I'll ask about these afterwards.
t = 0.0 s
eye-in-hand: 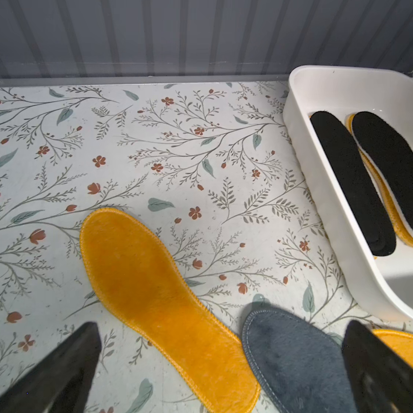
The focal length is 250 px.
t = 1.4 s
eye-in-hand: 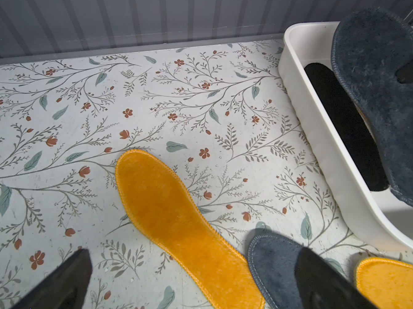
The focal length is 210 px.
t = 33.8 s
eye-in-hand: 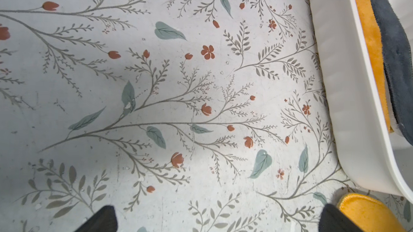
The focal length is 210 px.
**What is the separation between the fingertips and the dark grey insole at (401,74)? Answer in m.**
Around 0.36 meters, I'd say.

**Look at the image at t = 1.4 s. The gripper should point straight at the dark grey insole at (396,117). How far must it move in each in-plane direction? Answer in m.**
0.24 meters right and 0.00 meters up to line up with the dark grey insole at (396,117).

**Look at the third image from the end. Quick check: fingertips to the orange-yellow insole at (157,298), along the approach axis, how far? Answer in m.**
Looks like 0.12 meters.

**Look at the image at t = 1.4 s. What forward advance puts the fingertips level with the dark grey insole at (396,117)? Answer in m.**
Approx. 0.17 meters.

